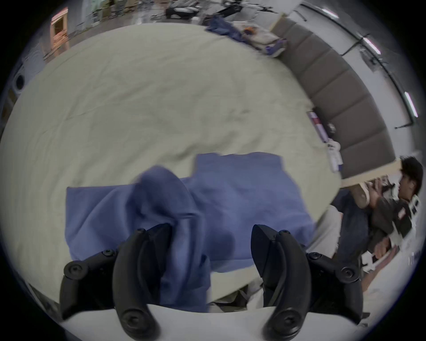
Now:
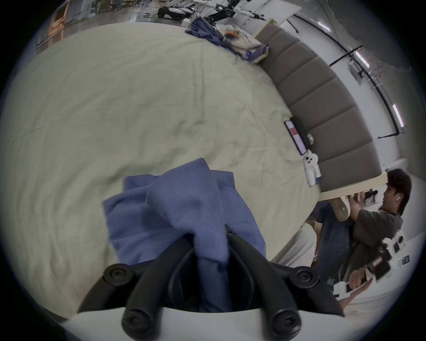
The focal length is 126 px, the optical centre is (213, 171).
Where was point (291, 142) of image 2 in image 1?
[314, 130]
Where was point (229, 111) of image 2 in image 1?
[265, 102]
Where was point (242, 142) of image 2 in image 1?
[278, 129]
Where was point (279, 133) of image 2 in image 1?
[304, 122]
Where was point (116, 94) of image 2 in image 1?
[168, 85]
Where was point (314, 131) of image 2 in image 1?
[334, 120]
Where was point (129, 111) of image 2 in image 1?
[185, 99]
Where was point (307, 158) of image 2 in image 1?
[330, 145]
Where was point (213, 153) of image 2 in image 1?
[260, 137]
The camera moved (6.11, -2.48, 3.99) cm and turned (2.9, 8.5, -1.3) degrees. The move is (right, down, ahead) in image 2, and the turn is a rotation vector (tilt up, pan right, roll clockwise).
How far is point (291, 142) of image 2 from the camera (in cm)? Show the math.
In image 1: (314, 130)
Lens distortion: too large to triangulate
Estimated depth ≈ 41.4 cm
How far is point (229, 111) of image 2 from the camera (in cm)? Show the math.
In image 1: (265, 102)
Lens distortion: too large to triangulate
Estimated depth ≈ 28.1 cm
